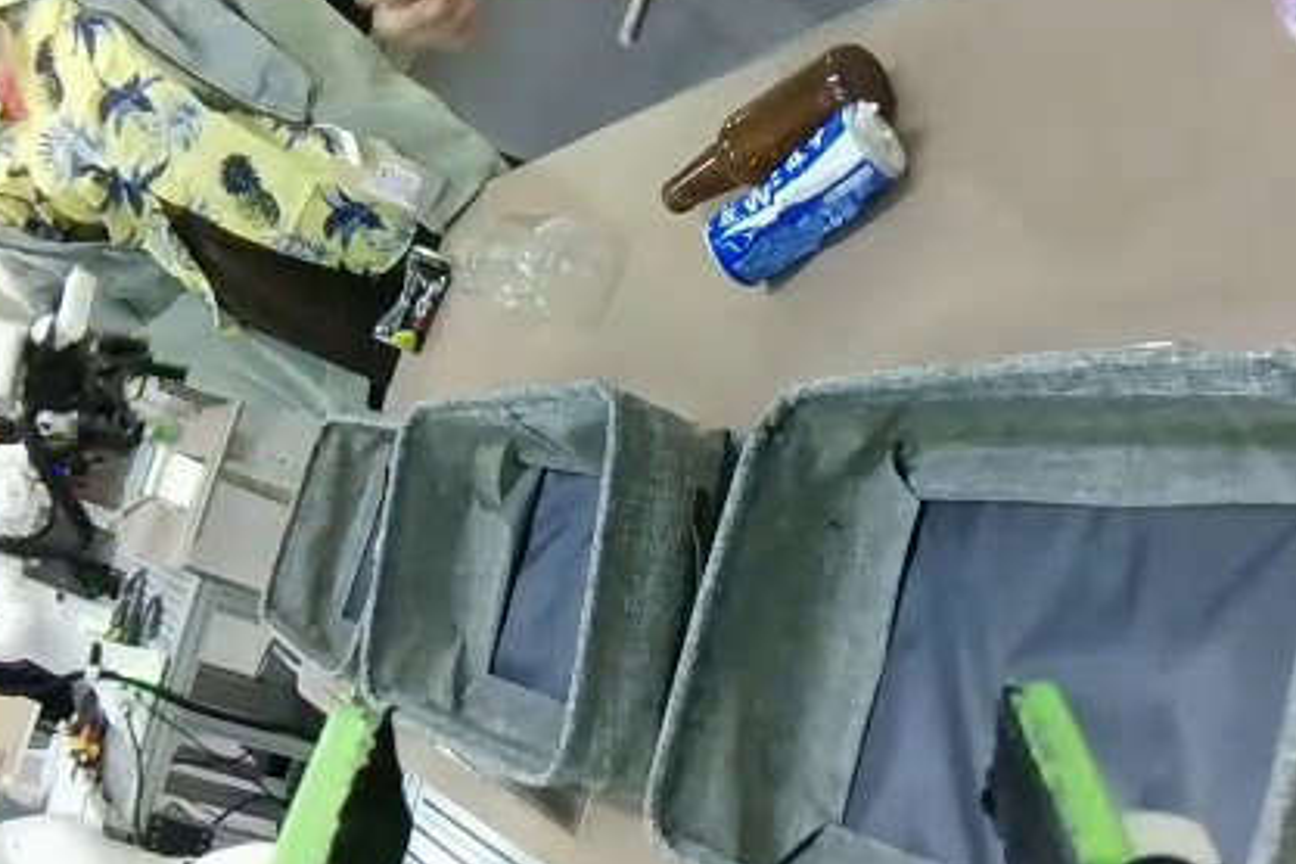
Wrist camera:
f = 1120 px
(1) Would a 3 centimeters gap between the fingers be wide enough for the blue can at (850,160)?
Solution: Nope.
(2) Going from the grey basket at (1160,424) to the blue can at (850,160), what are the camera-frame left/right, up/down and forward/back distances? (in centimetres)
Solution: 8.9 centimeters left; 14.3 centimeters up; 20.7 centimeters forward.
